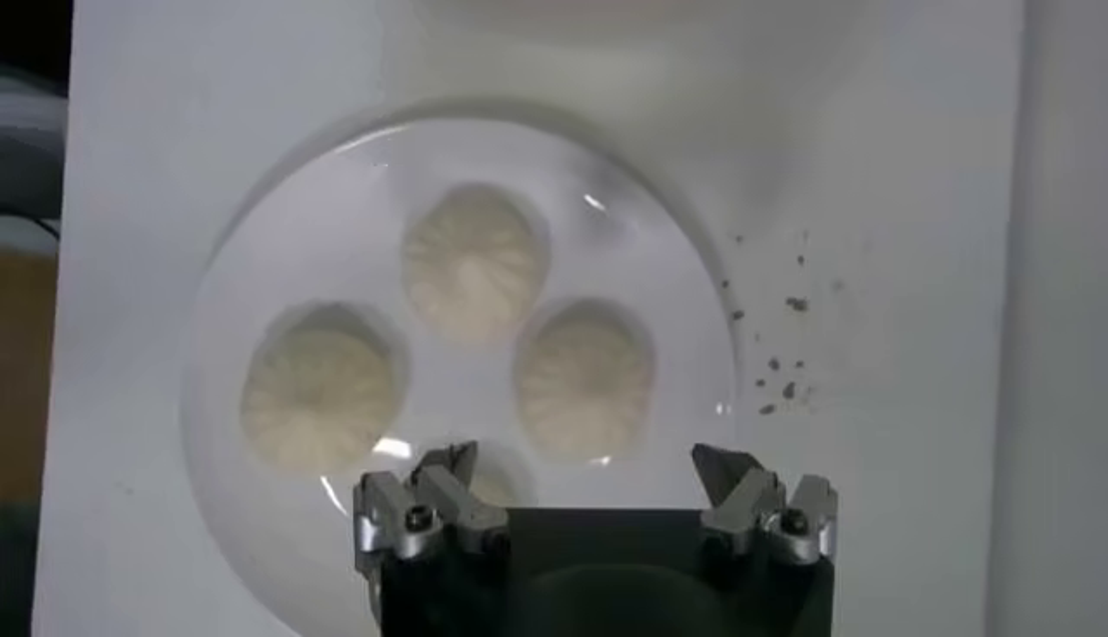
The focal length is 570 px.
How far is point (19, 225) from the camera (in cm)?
78.1
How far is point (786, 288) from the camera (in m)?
0.360
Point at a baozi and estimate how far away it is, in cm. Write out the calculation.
Location: (587, 383)
Edge pixels: (584, 308), (584, 461)
Size in pixels = 461 - 308 = 153 px
Real size ≈ 9.2 cm
Depth = focal length * real size / size in pixels = 570 * 9.2 / 153 = 34.3 cm
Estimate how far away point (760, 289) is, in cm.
35.8
